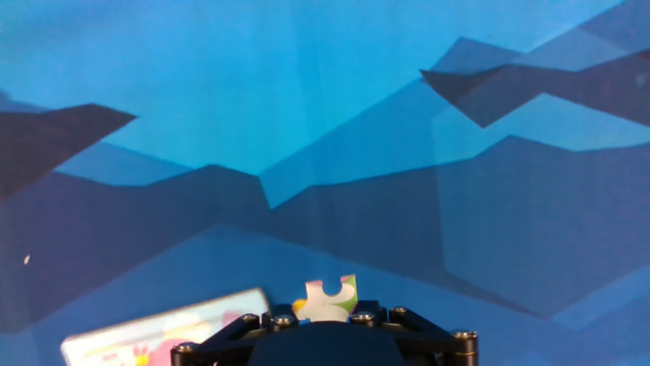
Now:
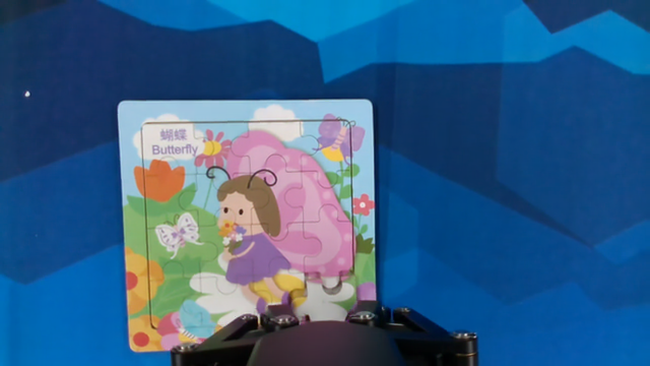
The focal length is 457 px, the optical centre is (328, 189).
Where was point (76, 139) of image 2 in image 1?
[72, 289]
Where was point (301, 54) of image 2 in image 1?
[245, 188]
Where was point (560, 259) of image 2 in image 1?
[519, 334]
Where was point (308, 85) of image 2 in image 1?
[256, 214]
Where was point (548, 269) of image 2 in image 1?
[509, 344]
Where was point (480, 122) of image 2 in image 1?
[423, 222]
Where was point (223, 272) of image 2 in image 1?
out of view
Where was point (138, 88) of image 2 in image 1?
[112, 240]
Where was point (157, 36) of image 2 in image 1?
[119, 194]
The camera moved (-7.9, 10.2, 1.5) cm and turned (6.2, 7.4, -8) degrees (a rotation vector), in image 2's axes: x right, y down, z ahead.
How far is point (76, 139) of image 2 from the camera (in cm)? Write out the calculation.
Match in image 1: (72, 289)
Lens distortion: small
With the camera's turn undone = (72, 289) rotated by (-6.2, -7.4, 8) degrees = (-38, 308)
Shift in y = 308 - 139 = 169 px
Pixels from centre = 308 - 189 = 119 px
Depth = (focal length * move down - pixels from centre * move ahead) / shift = (457 * 10.2 - 119 * 1.5) / 169 = (4661.4 - 178.5) / 169 = 4482.9 / 169 = 26.5 cm
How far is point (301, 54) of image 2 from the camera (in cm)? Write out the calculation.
Match in image 1: (245, 188)
Lens distortion: small
With the camera's turn undone = (245, 188) rotated by (-6.2, -7.4, 8) degrees = (179, 222)
Shift in y = 222 - 54 = 168 px
Pixels from centre = 222 - 189 = 33 px
Depth = (focal length * move down - pixels from centre * move ahead) / shift = (457 * 10.2 - 33 * 1.5) / 168 = (4661.4 - 49.5) / 168 = 4611.9 / 168 = 27.5 cm
